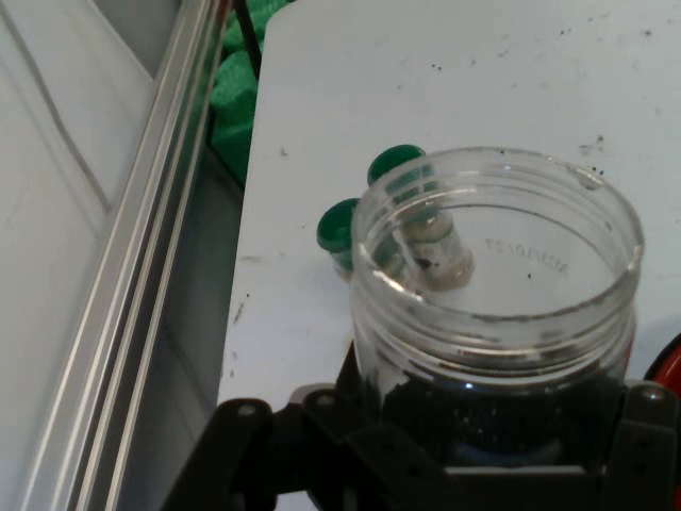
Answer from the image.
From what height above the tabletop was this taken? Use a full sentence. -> The lens's height over the tabletop is 32.8 centimeters.
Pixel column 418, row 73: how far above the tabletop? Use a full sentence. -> Relative to the tabletop, the height of pixel column 418, row 73 is 0.0 centimeters.
